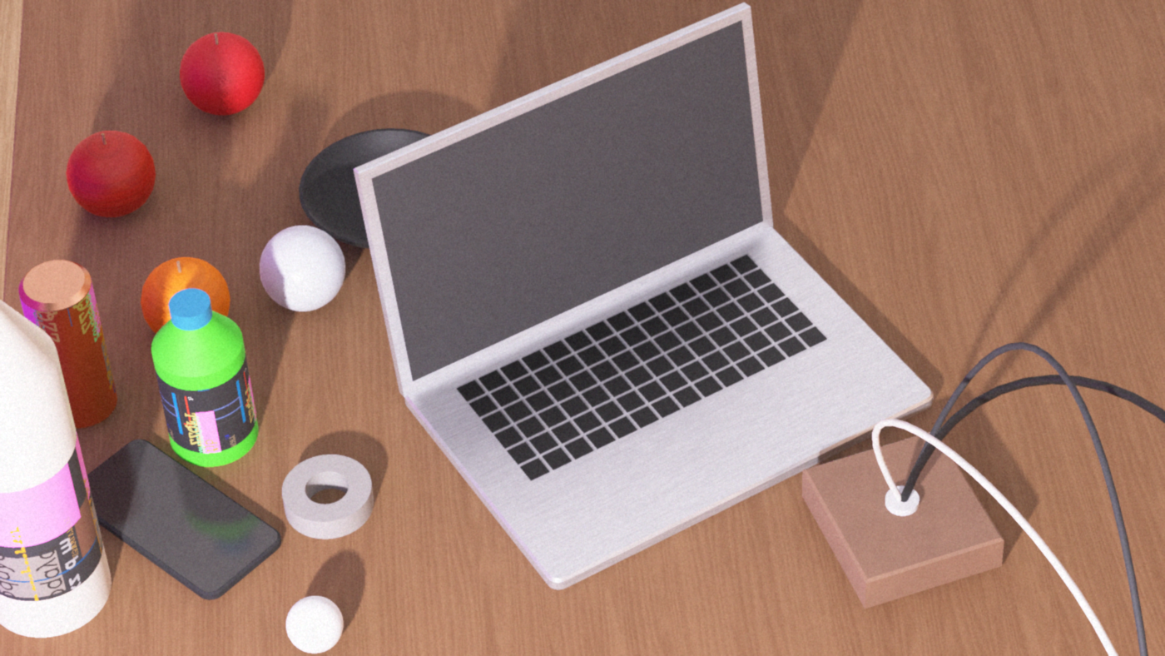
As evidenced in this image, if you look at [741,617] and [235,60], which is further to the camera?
[235,60]

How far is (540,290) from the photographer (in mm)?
2240

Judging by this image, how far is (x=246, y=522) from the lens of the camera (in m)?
2.142

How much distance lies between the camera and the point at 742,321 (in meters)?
2.260

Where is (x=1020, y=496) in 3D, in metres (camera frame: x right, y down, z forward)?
(0.319, 0.123, 2.141)

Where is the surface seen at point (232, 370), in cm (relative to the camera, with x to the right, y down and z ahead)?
(-25.5, 3.1, 213.9)

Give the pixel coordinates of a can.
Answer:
(73, 335)

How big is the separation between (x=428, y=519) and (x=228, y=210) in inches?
15.01

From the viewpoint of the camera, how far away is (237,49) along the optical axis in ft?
7.996

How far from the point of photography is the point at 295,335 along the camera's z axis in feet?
7.504

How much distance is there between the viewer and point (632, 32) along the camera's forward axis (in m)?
2.528

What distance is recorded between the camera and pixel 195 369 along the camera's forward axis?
2124 millimetres

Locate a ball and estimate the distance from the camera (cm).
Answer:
(314, 624), 203.8 cm

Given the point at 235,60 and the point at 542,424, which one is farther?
the point at 235,60

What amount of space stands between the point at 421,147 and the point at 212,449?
27.9 centimetres

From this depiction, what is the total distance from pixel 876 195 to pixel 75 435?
71.3cm

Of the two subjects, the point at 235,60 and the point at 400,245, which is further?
the point at 235,60

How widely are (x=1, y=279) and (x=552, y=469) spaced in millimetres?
1261

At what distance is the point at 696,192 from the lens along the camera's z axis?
7.462ft
